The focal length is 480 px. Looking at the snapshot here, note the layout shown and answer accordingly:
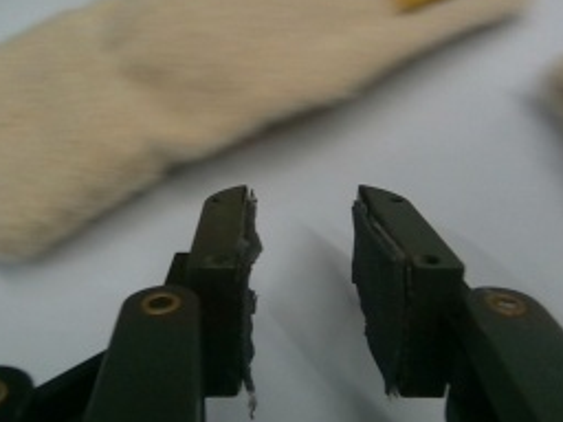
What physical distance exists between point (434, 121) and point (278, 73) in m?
0.049

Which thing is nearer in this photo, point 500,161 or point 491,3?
point 500,161

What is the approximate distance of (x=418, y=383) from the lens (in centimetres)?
7.6

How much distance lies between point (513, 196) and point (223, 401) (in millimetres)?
91

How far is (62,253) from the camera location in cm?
13.3

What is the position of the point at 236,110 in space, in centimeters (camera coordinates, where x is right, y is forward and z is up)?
(-1.3, 13.1, 2.8)

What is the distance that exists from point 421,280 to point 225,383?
1.36 inches

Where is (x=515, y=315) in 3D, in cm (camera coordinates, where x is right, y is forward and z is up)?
(3.3, 6.8, -1.5)

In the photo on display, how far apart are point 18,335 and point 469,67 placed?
15.4cm

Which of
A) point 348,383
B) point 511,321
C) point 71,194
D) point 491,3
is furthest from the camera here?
point 491,3

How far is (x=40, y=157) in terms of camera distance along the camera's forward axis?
13.4 cm

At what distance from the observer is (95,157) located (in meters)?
0.131

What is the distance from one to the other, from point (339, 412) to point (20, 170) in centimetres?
10.7

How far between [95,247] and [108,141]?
30 millimetres

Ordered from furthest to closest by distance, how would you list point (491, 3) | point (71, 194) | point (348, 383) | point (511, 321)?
point (491, 3), point (71, 194), point (348, 383), point (511, 321)

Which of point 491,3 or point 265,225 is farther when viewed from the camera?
point 491,3

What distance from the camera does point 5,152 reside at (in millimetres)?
136

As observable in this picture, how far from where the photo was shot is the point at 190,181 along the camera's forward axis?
0.461 ft

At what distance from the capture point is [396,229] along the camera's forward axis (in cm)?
8.2

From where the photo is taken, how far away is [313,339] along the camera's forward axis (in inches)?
4.54

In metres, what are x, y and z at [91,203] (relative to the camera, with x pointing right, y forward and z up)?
(-0.054, 0.133, 0.002)

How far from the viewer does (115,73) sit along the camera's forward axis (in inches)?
5.50

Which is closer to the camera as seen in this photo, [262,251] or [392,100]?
[262,251]
